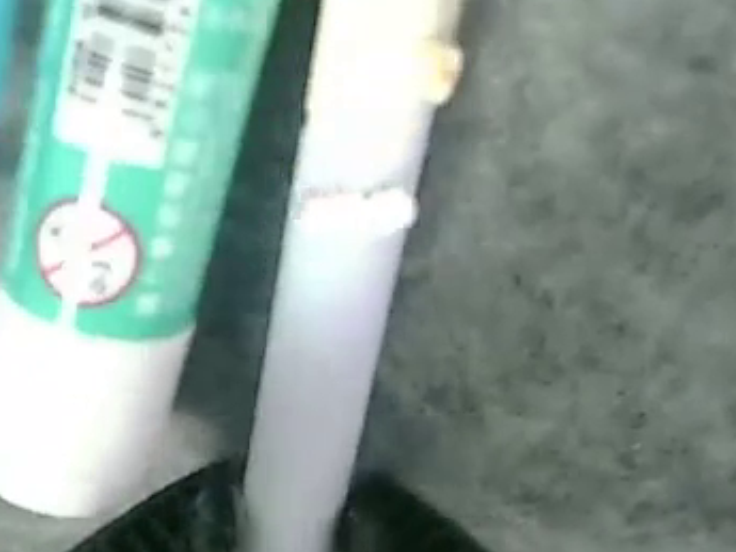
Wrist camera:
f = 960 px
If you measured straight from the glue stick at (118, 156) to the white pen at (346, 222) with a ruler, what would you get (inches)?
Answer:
0.9 inches
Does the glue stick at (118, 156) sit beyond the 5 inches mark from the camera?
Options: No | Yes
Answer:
No
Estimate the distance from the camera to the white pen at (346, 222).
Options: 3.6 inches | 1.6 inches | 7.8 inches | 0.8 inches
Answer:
3.6 inches
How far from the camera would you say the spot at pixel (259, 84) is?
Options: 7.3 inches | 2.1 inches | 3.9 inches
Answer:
3.9 inches
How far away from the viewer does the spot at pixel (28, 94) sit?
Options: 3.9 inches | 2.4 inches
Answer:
3.9 inches
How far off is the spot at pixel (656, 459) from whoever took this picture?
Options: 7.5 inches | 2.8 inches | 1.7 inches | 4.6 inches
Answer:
4.6 inches
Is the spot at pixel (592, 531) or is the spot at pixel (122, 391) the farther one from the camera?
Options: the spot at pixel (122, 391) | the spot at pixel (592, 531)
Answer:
the spot at pixel (592, 531)
